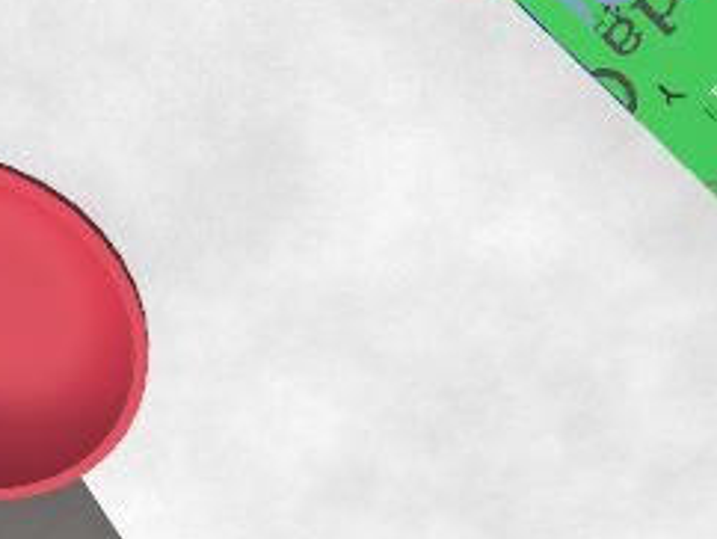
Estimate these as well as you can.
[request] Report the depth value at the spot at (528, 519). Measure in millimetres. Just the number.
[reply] 260
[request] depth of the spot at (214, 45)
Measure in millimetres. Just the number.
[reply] 213
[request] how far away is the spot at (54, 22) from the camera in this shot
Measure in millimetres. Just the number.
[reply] 210
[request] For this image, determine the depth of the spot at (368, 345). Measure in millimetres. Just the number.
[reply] 240
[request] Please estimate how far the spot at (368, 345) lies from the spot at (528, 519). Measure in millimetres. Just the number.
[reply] 66
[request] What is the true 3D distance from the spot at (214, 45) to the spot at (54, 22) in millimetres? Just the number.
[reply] 33
